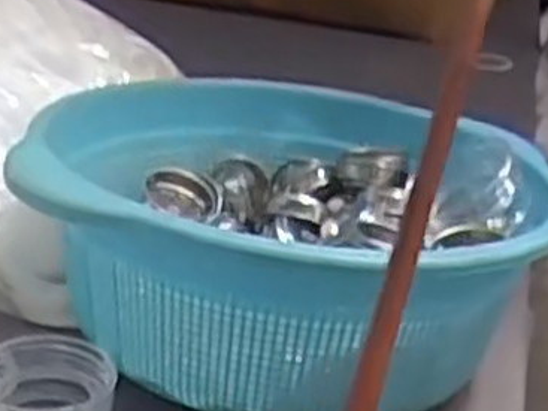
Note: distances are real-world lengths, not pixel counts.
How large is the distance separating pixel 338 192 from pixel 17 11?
9.90 inches

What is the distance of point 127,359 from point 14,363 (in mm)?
72

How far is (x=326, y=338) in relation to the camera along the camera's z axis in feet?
1.627

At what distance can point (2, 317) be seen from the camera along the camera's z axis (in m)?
0.633

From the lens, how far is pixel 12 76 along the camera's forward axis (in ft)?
2.290

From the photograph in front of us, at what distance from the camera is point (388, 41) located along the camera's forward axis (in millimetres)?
1399

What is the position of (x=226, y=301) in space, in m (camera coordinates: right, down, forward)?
(-0.022, 0.043, 0.493)

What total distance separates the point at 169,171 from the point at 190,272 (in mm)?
211

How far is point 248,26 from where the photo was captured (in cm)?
140.0

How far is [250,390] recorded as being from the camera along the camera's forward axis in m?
0.513

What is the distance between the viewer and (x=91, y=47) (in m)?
0.749

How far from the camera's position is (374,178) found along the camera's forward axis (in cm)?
68.8

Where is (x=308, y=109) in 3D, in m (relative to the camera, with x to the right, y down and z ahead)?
(0.023, -0.063, 0.729)

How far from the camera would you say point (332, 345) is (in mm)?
499

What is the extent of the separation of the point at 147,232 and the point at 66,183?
4.8 centimetres

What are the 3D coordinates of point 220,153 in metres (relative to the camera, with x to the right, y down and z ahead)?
(-0.035, -0.034, 0.718)

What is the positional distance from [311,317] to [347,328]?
0.017 metres

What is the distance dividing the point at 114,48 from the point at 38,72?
71mm
